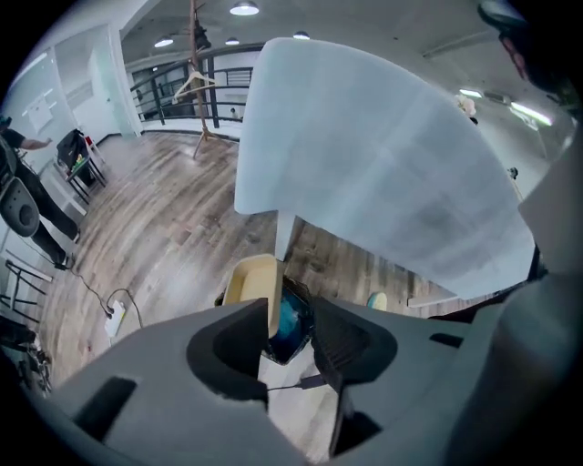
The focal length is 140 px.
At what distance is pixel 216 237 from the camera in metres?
0.77

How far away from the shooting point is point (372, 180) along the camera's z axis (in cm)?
18.7

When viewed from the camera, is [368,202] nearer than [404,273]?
Yes

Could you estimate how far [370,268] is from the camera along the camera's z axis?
2.512ft

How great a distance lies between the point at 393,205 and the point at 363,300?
672 mm

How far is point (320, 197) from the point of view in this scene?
248mm

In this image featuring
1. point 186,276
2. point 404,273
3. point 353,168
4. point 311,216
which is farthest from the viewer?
point 404,273

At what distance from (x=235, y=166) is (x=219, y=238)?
71.5 centimetres

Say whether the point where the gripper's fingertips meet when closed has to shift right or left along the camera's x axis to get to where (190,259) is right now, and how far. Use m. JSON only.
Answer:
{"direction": "left", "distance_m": 0.586}

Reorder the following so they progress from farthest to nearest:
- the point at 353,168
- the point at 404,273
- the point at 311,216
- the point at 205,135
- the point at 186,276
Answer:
the point at 205,135
the point at 404,273
the point at 186,276
the point at 311,216
the point at 353,168

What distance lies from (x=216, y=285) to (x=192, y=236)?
354mm

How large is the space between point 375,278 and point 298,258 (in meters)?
0.49

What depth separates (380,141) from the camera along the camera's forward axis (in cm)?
13.9

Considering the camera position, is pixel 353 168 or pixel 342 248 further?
pixel 342 248

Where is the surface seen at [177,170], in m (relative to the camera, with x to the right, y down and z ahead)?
(-1.088, -0.589, 1.020)

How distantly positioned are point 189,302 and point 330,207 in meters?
0.80

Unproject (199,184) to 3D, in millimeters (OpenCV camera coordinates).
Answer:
(-740, -390, 959)

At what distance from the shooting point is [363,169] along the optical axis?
0.18m

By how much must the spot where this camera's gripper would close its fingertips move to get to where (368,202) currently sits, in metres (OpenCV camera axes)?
(0.125, -0.106, 0.109)

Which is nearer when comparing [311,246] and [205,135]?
[311,246]

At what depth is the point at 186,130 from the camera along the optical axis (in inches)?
52.65

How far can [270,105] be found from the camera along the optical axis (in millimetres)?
144

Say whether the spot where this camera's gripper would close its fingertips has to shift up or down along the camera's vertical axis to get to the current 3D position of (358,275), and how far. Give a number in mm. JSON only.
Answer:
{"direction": "down", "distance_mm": 197}

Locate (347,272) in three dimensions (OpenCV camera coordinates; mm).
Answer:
(318, 229, 738)

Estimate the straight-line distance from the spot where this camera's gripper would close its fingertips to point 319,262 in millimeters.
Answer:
664

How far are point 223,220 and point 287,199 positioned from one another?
69.9 cm

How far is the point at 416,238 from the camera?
23.1cm
